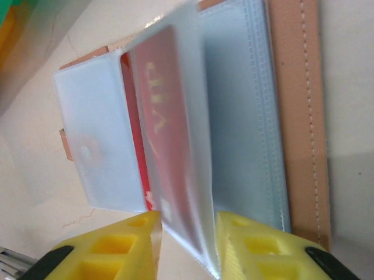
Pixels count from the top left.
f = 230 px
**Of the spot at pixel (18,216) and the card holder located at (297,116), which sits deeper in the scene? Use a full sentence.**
Between the spot at pixel (18,216) and the card holder located at (297,116), the one lying at greater depth is the spot at pixel (18,216).

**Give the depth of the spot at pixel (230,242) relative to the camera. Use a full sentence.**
The spot at pixel (230,242) sits 0.067 metres from the camera.

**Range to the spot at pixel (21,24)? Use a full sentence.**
Judging by eye, the spot at pixel (21,24) is 0.186 metres from the camera.

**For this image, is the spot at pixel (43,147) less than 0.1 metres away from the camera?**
No.

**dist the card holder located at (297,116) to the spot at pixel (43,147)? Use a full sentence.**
The distance from the card holder located at (297,116) to the spot at pixel (43,147) is 0.234 metres.

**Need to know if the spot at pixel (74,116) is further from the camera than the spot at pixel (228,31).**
Yes.

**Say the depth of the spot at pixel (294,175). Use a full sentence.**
The camera is separated from the spot at pixel (294,175) by 0.089 metres.

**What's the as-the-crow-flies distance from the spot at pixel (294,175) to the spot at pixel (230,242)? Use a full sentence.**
The actual distance between the spot at pixel (294,175) and the spot at pixel (230,242) is close to 0.040 metres.

